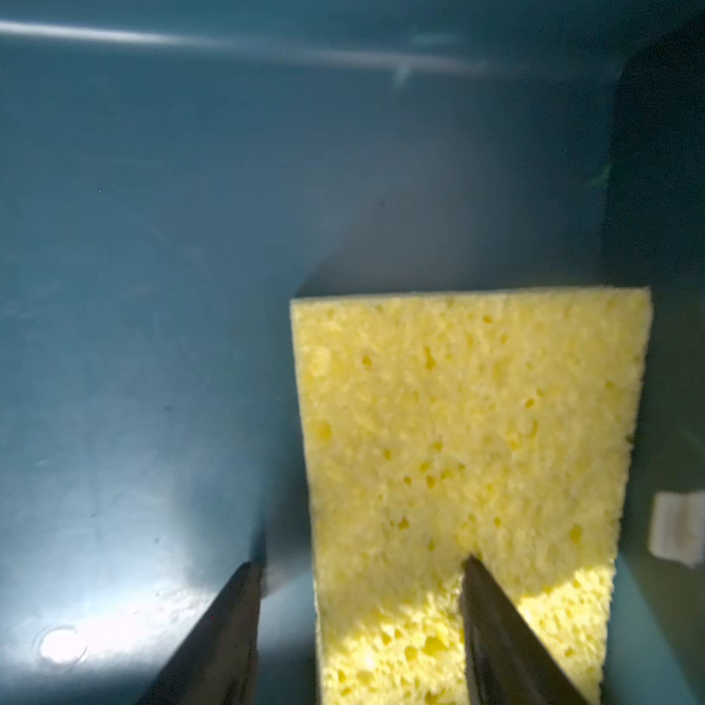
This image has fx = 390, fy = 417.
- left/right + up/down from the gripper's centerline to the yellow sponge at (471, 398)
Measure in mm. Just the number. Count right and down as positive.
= [21, -46]
